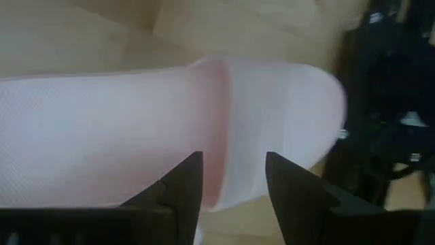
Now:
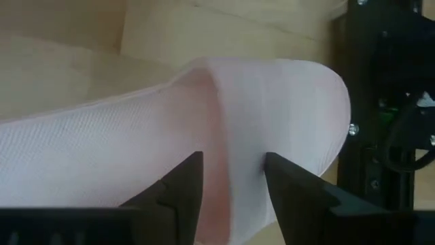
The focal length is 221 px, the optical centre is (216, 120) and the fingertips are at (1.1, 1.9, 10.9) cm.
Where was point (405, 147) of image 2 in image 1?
[384, 159]
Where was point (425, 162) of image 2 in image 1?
[403, 174]
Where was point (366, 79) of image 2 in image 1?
[364, 91]
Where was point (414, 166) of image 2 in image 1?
[391, 176]
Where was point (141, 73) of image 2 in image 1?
[166, 53]
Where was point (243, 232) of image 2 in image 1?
[231, 200]
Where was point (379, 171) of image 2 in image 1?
[360, 174]
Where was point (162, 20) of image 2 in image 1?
[193, 9]
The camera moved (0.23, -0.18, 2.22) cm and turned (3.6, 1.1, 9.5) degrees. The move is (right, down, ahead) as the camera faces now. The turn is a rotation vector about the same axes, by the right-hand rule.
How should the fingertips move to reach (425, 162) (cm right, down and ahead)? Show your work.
Match in image 1: (403, 174)
Lens distortion: small
Without the rotation = (403, 174) rotated by (-3.6, -1.1, -9.5) degrees = (406, 156)
Shift in x = 406 - 425 = -19 px
Pixels from centre = 406 - 216 = 190 px
Depth = (focal length * move right - pixels from centre * move ahead) / shift = (221 * 0.23 - 190 * 2.22) / (-19) = (50.83 - 421.8) / (-19) = -370.97 / (-19) = 19.5 cm
Right of the camera: about 18.7 cm
Down from the camera: about 3.8 cm
From the fingertips = (right, down, depth) - fingertips = (18.7, 3.8, 19.5) - (1.1, 1.9, 10.9) = (17.6, 1.9, 8.6) cm
Between the fingers? no
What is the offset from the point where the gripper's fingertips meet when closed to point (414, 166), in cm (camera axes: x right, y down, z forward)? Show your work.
Match in image 1: (391, 176)
Lens distortion: small
Without the rotation = (391, 176) rotated by (-3.6, -1.1, -9.5) degrees = (394, 160)
Shift in x = 394 - 414 = -20 px
Pixels from centre = 394 - 216 = 178 px
Depth = (focal length * move right - pixels from centre * move ahead) / shift = (221 * 0.23 - 178 * 2.22) / (-20) = (50.83 - 395.16) / (-20) = -344.33 / (-20) = 17.2 cm
Right of the camera: about 15.6 cm
Down from the camera: about 3.6 cm
From the fingertips = (right, down, depth) - fingertips = (15.6, 3.6, 17.2) - (1.1, 1.9, 10.9) = (14.5, 1.7, 6.3) cm
Between the fingers? no
